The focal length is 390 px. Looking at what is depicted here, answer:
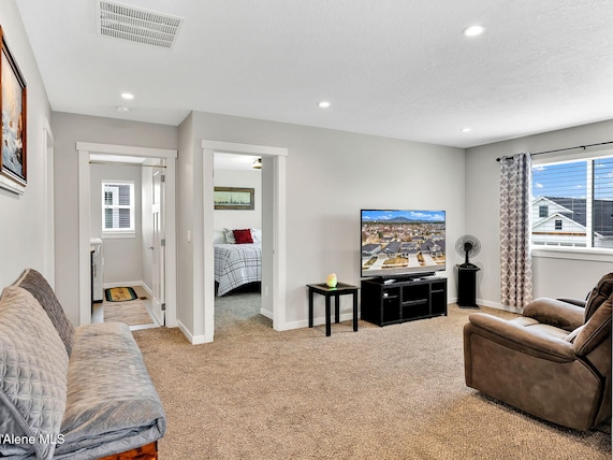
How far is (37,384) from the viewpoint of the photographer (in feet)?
4.17

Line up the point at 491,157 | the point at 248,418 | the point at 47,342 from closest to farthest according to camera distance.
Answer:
the point at 47,342 < the point at 248,418 < the point at 491,157

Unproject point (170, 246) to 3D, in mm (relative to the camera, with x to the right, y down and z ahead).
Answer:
(-1645, 200, 4642)

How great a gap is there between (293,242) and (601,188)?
373 centimetres

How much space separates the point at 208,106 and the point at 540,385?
3.60 meters

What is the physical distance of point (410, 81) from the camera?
326cm

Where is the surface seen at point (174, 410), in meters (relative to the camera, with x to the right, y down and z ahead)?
(-0.90, 1.23, 2.63)

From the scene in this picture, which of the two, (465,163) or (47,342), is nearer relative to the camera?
(47,342)

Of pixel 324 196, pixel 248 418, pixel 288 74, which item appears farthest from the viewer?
pixel 324 196

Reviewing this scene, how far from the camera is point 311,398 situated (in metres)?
2.83

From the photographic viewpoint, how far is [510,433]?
2380mm

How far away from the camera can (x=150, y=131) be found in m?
4.47

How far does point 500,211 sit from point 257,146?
3.61 meters

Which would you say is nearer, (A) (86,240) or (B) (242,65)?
(B) (242,65)

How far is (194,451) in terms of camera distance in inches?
85.0

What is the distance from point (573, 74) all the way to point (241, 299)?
5.10m

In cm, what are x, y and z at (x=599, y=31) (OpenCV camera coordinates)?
(180, -122, 243)

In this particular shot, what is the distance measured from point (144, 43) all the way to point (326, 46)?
3.90ft

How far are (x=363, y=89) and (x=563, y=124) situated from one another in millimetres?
2870

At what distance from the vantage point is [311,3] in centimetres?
208

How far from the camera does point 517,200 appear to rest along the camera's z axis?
536cm

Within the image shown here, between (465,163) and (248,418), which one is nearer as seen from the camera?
(248,418)

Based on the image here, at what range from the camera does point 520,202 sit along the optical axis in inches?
210
